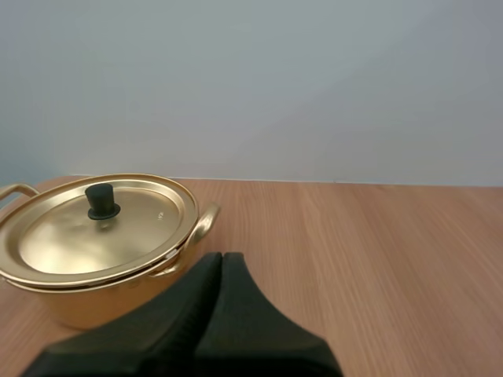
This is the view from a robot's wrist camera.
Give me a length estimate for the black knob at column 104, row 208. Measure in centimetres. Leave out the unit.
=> 3.0
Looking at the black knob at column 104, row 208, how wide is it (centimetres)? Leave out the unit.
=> 2.0
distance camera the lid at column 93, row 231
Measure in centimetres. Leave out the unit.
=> 24.8
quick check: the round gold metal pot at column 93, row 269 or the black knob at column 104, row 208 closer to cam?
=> round gold metal pot
